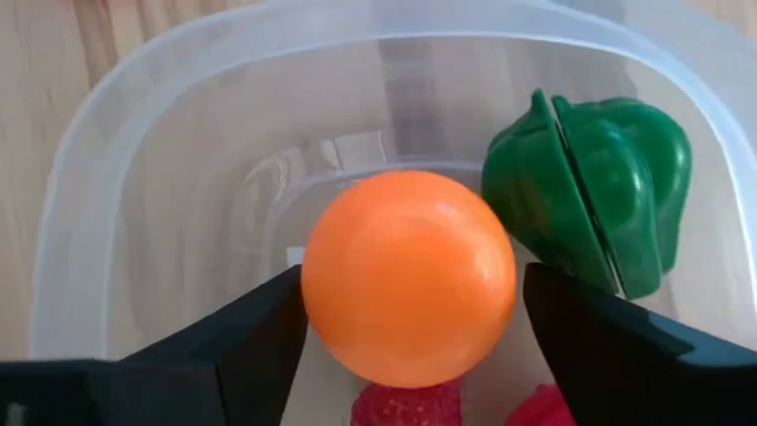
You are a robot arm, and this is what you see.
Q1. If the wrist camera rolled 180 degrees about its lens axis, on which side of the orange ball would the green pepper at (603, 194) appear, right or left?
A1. left

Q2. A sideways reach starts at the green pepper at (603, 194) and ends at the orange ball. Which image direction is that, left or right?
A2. left

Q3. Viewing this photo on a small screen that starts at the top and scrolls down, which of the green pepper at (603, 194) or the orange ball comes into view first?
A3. the green pepper

